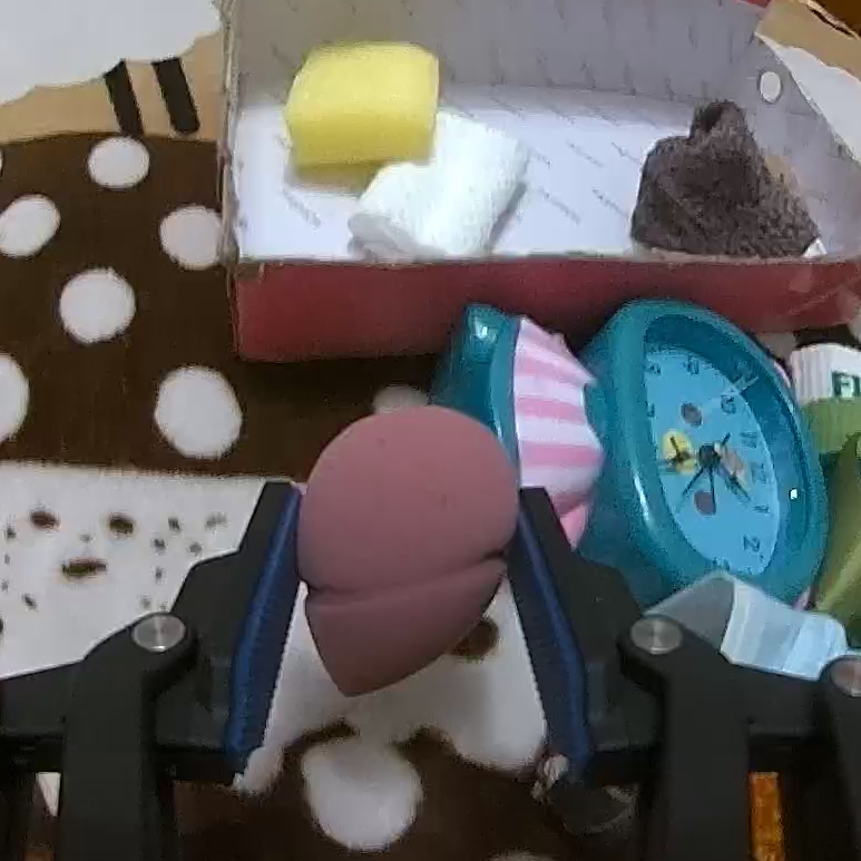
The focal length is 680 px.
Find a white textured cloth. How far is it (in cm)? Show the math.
Position in the image: (436, 208)
Endpoints: (385, 167), (496, 227)
Size in the image = √((496 − 385)² + (227 − 167)²) = 126 px
True size ≈ 4.7 cm
Distance = focal length × true size ÷ size in the image = 680 × 4.7 ÷ 126 = 25.4 cm
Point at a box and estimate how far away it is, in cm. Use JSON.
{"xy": [578, 42], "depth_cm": 31.5}
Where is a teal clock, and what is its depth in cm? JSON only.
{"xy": [702, 475], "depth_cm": 18.5}
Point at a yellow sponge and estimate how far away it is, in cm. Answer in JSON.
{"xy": [361, 103], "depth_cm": 24.8}
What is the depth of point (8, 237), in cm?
21.9
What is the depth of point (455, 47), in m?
0.309
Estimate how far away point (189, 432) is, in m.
0.188
